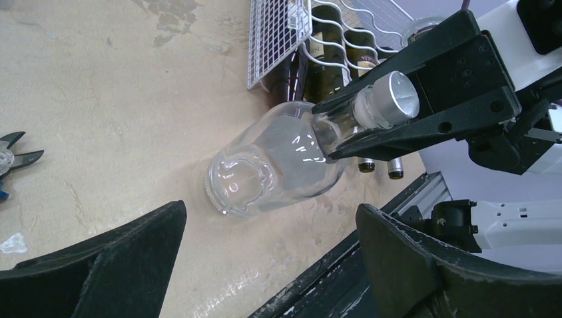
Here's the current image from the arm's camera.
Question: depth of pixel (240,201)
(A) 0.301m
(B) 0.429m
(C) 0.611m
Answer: (A) 0.301m

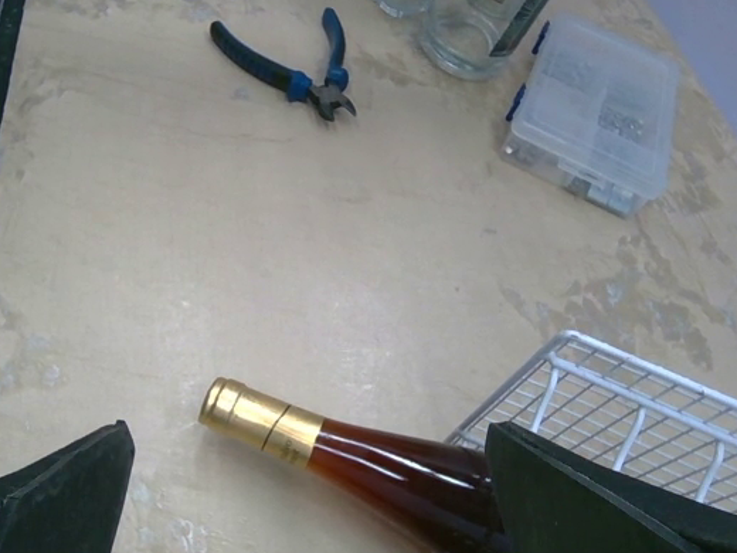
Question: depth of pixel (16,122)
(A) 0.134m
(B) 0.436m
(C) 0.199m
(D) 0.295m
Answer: (B) 0.436m

